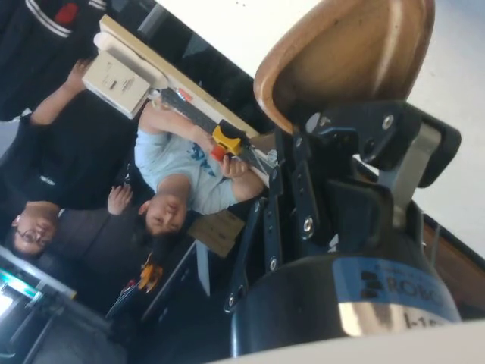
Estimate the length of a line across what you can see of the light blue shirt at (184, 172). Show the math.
Actual size ≈ 43.9 cm
Opposite edges: (135, 148), (234, 196)
Size in pixels = sqrt((234 - 135)^2 + (196 - 148)^2) = 110 px
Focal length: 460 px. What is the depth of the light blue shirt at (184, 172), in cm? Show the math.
Depth = focal length * actual size / size in pixels = 460 * 43.9 / 110 = 183.6 cm
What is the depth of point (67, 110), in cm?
187.3
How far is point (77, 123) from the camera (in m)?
1.884
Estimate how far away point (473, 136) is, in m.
0.412
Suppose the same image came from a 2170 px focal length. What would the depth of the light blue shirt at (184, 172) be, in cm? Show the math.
Depth = focal length * actual size / size in pixels = 2170 * 43.9 / 110 = 866.0 cm
